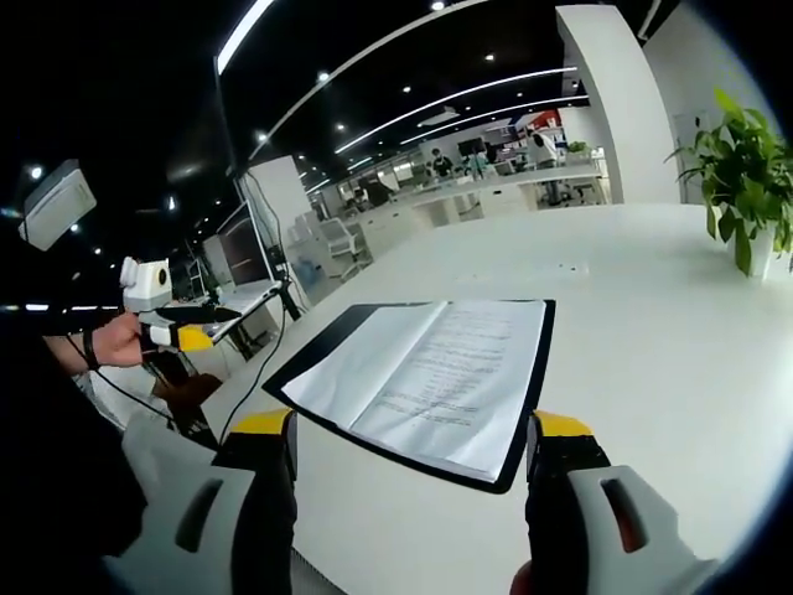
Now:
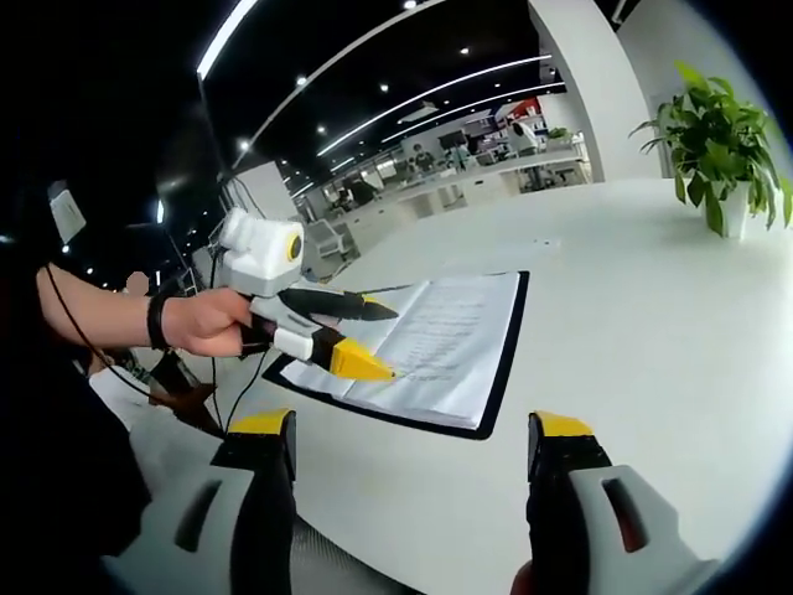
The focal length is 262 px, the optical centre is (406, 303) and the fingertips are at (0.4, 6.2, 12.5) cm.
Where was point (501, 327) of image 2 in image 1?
[525, 367]
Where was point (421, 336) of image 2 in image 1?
[438, 368]
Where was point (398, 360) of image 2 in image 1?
[411, 393]
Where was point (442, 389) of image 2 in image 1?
[460, 436]
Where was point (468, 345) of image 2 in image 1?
[490, 385]
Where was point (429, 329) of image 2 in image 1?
[446, 359]
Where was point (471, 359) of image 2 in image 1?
[492, 403]
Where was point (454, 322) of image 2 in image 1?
[473, 355]
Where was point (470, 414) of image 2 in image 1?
[489, 468]
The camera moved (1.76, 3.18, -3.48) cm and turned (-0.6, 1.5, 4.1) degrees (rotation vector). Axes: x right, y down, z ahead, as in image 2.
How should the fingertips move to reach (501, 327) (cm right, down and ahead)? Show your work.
Same point in image 1: (525, 367)
Lens distortion: too large to triangulate
Depth by eye ~ 32.8 cm
Right of the camera ~ 12.5 cm
Down from the camera ~ 3.2 cm
Offset = (right, down, depth) - fingertips = (12.5, 3.2, 32.8) - (0.4, 6.2, 12.5) = (12.1, -3.0, 20.3) cm
Would the fingertips close on that exact spot? no
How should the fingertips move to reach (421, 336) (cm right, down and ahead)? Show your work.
Same point in image 1: (438, 368)
Lens distortion: small
With the camera's turn undone = (438, 368) rotated by (0.6, -1.5, -4.1) degrees = (435, 363)
Shift in y = 363 - 336 = 27 px
Pixels from centre = 363 - 303 = 60 px
Depth = (focal length * move down - pixels from centre * move ahead) / shift = (262 * 3.18 - 60 * (-3.48)) / 27 = (833.16 - (-208.8)) / 27 = 1041.96 / 27 = 38.6 cm
Right of the camera = (x - centre x) * depth / focal length = (421 - 406) * 38.6 / 262 = 2.2 cm
Down from the camera = (y - centre y) * depth / focal length = (336 - 303) * 38.6 / 262 = 4.9 cm
Offset = (right, down, depth) - fingertips = (2.2, 4.9, 38.6) - (0.4, 6.2, 12.5) = (1.8, -1.3, 26.1) cm
Would the fingertips close on that exact spot? no
